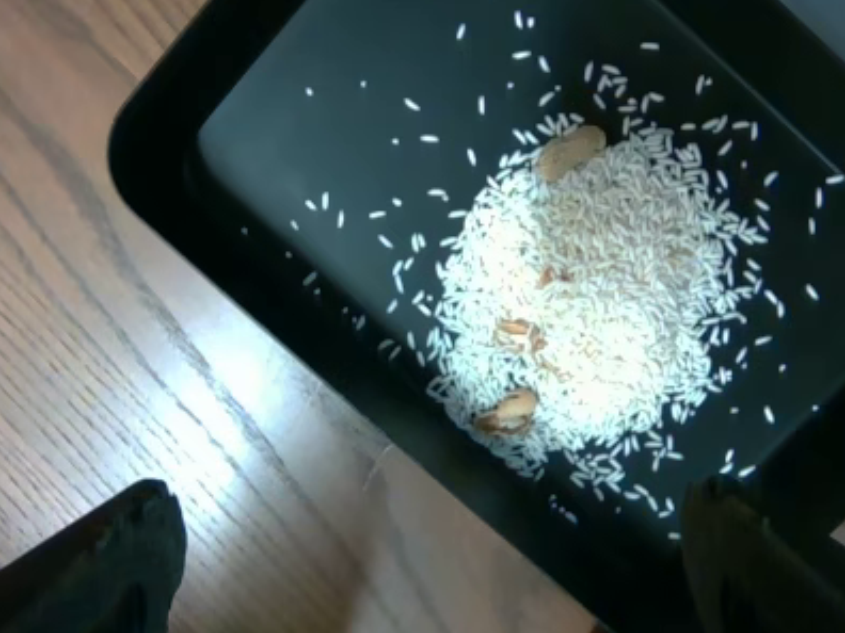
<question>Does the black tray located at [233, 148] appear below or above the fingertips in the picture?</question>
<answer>Above.</answer>
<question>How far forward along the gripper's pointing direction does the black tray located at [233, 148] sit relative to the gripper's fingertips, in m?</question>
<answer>0.187 m.</answer>
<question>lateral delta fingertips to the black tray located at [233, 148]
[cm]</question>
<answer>7.3 cm left.</answer>
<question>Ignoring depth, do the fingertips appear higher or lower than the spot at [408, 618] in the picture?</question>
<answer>Higher.</answer>
